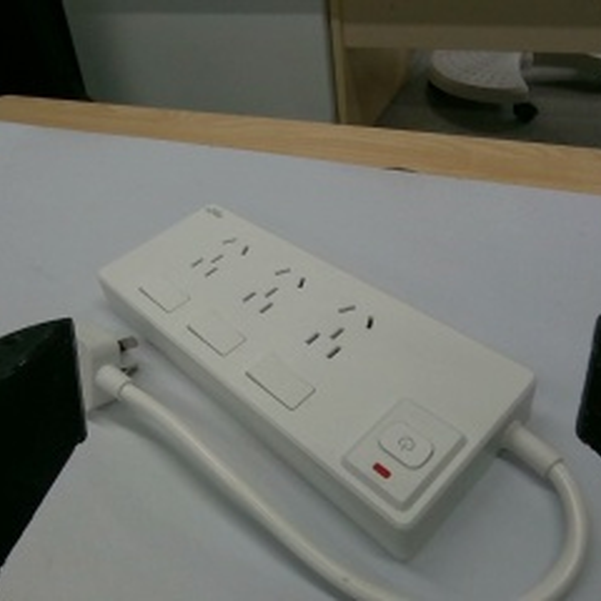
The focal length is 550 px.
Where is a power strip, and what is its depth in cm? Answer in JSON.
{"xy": [374, 394], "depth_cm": 21.5}
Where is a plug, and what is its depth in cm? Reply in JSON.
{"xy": [103, 346], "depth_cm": 24.5}
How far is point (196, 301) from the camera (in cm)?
27.1
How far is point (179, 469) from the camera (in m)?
0.23
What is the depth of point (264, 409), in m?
0.22
